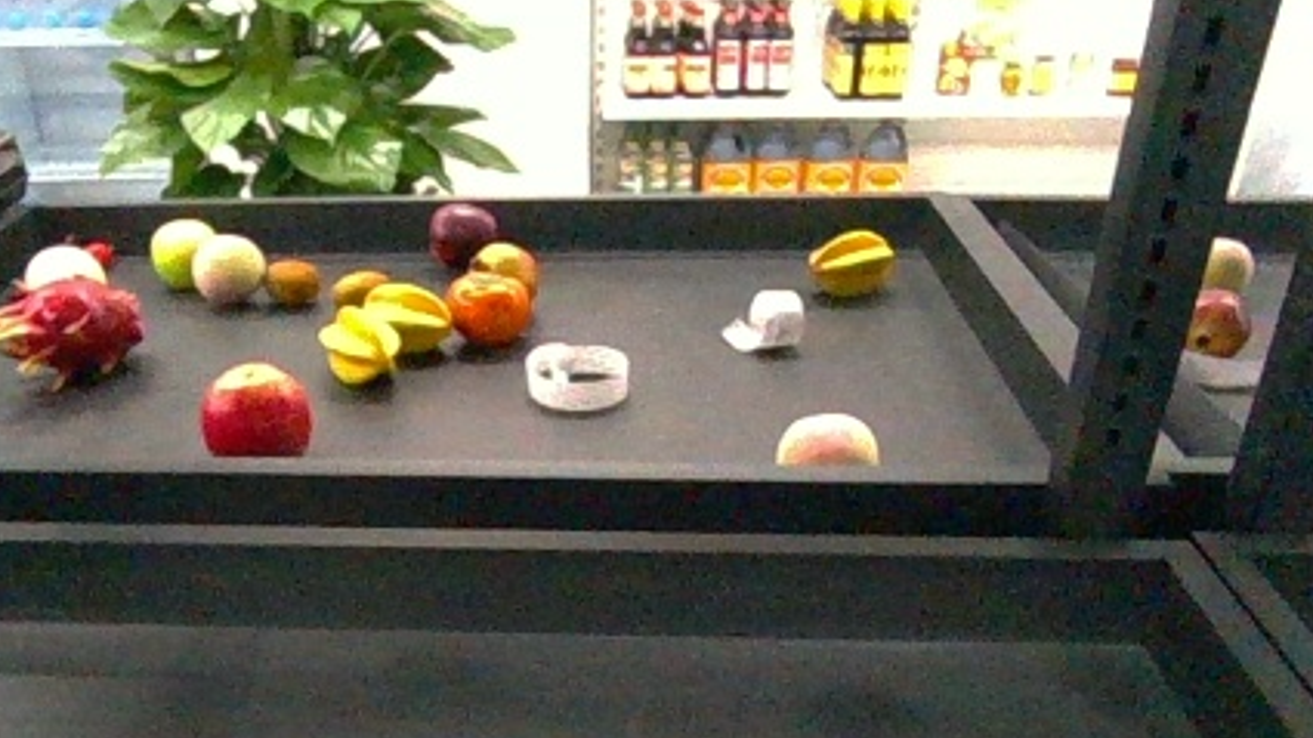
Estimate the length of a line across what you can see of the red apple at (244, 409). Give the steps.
True size ~ 9.1 cm
Opposite edges: (202, 409), (310, 409)
Size in pixels = 310 - 202 = 108 px
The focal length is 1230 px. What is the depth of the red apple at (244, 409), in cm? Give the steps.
Depth = focal length * true size / size in pixels = 1230 * 9.1 / 108 = 103.6 cm
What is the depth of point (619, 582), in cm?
82.9
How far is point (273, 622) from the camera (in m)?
0.863
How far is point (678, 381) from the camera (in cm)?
121.6
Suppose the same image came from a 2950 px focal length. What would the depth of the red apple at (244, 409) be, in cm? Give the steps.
Depth = focal length * true size / size in pixels = 2950 * 9.1 / 108 = 248.6 cm
